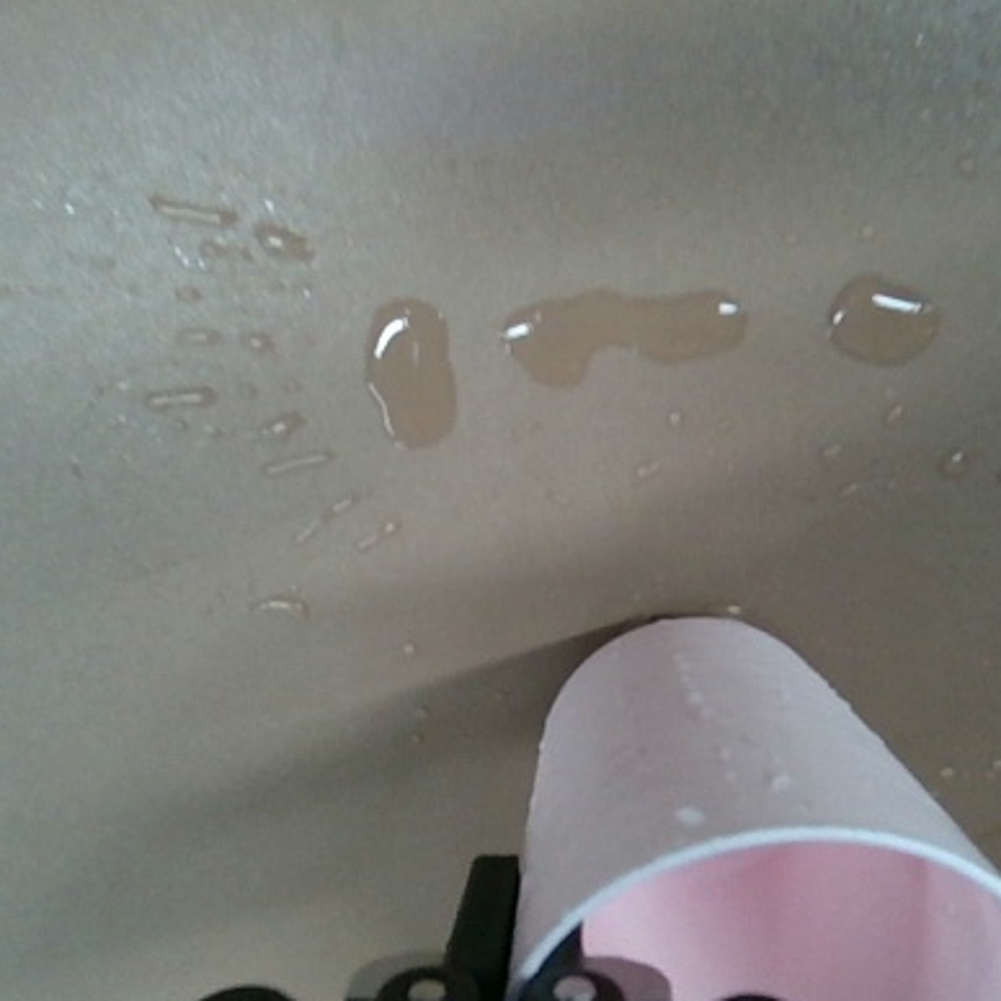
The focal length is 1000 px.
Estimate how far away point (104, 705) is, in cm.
20.0
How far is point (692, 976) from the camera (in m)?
0.189
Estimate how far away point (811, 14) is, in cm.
15.6
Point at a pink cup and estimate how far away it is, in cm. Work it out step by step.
Position in the image: (731, 837)
Endpoints: (523, 893), (1000, 877)
Span in pixels = √((1000 - 523)² + (893 - 877)²) = 477 px
True span ≈ 6.1 cm
Depth = focal length × true span / span in pixels = 1000 × 6.1 / 477 = 12.8 cm
